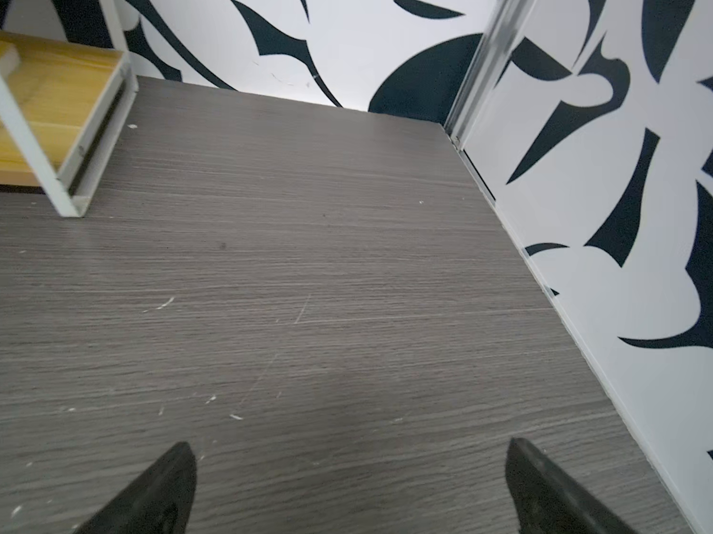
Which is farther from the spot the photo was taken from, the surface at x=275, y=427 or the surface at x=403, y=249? surface at x=403, y=249
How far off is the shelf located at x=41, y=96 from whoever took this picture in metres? 0.265
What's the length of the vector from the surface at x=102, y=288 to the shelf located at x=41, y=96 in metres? 0.180
